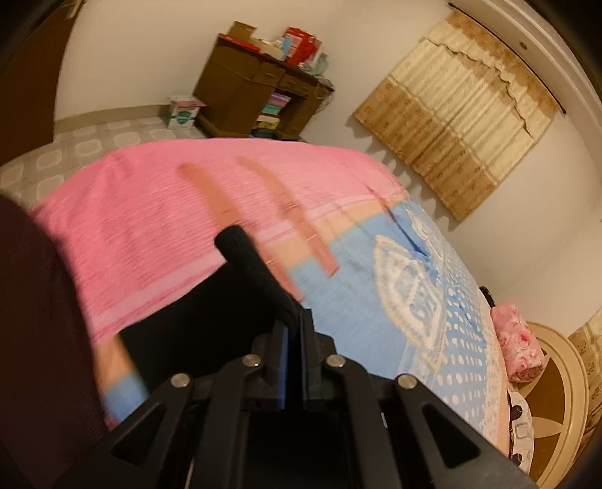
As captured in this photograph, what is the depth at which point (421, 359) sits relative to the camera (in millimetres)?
390

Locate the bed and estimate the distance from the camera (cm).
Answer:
[376, 286], 43.8 cm

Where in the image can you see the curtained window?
(459, 113)

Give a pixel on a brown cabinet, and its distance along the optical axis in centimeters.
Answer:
(260, 94), 139.4 centimeters

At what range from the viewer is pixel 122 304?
0.18 meters

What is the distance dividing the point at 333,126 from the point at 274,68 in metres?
1.07

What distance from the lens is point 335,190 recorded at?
20.47 inches

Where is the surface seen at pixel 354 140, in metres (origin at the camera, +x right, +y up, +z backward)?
(0.615, 1.198, -2.087)

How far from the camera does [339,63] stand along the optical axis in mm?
1751

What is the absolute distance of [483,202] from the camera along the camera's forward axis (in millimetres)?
1592

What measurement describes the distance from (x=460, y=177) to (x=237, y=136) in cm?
199.4

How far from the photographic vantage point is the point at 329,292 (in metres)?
0.35

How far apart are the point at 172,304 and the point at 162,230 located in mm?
93

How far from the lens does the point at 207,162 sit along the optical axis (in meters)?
0.34

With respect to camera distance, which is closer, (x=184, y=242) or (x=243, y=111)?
(x=184, y=242)

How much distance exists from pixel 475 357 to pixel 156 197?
974 mm

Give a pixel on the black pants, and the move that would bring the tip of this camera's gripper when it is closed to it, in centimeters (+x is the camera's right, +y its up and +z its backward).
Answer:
(196, 324), offset (-9.5, -3.1, -7.3)

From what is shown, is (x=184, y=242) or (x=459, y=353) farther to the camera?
(x=459, y=353)

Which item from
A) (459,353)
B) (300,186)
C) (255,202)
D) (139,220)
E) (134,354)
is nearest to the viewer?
(134,354)

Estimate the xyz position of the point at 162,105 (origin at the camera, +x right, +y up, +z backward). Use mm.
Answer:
(-1049, 1202, -1311)

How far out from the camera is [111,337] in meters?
0.16
